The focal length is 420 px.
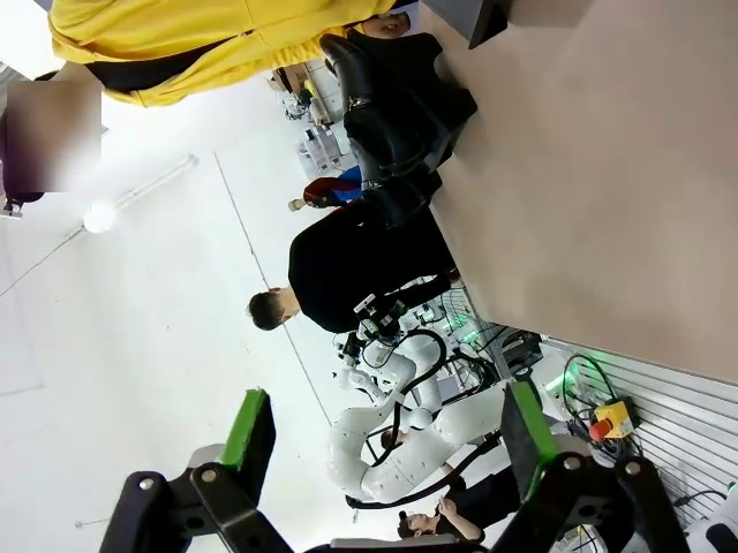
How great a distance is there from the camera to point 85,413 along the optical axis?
4138mm

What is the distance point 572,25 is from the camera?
28.0 centimetres

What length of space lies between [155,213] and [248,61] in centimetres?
439.3

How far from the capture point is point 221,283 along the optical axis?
15.405ft

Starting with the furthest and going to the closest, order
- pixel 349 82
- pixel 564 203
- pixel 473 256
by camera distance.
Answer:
pixel 473 256, pixel 349 82, pixel 564 203

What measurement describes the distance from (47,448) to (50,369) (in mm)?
1032

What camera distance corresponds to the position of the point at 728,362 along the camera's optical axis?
25.6 cm

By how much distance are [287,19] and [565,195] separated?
1.835ft

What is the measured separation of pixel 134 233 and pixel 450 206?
4.522 m

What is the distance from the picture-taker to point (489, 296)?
103.3cm

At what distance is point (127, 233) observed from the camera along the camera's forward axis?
14.309ft

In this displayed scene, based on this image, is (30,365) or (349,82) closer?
(349,82)

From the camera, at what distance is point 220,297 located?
470.0 cm

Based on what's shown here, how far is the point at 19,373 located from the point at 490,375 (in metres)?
5.217

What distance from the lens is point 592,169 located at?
1.211ft

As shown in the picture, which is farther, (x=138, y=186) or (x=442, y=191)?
(x=138, y=186)

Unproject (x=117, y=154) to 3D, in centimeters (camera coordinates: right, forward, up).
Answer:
(-281.4, 393.0, 144.2)

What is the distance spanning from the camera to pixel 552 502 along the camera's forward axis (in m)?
0.081

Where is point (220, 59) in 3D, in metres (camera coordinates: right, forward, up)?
(-0.271, 0.653, 0.409)

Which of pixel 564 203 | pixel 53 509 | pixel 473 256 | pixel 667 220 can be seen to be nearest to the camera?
pixel 667 220

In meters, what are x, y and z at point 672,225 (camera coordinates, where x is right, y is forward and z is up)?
(0.251, 0.282, 0.049)

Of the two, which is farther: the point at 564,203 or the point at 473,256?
the point at 473,256

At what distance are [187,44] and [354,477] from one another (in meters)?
1.085
